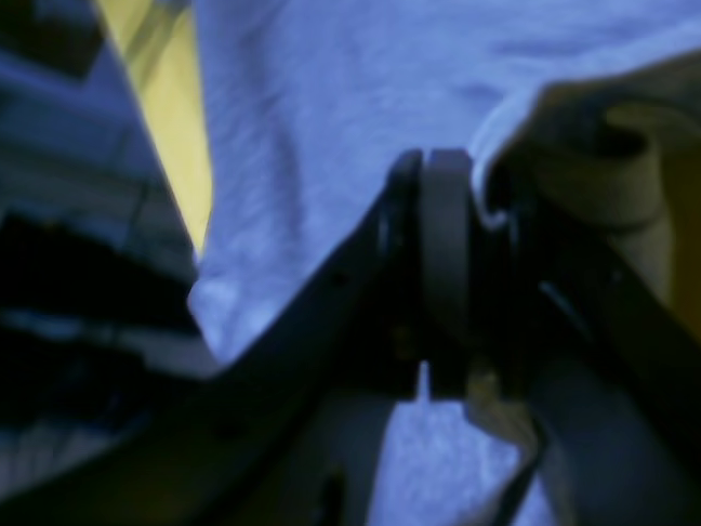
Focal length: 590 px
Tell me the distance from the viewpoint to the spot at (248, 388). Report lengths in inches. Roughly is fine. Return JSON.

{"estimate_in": 3}

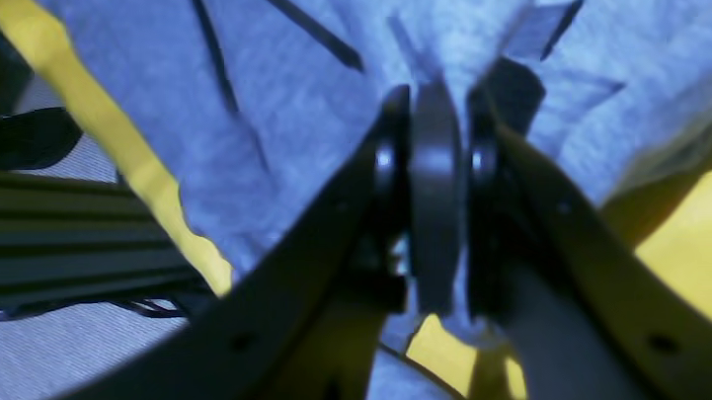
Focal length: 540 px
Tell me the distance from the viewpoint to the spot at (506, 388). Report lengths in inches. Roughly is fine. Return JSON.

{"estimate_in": 10}

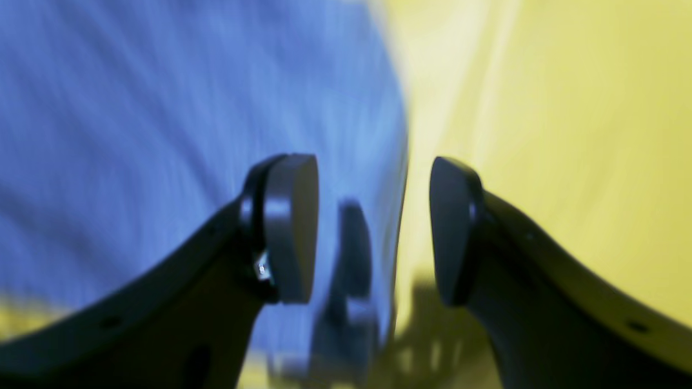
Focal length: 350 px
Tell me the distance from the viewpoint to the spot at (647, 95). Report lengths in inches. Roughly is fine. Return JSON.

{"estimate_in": 9}

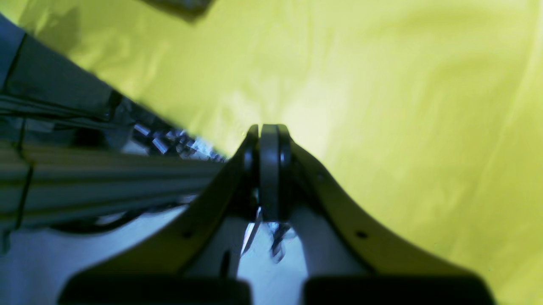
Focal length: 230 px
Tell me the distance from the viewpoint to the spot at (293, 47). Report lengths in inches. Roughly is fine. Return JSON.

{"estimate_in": 10}

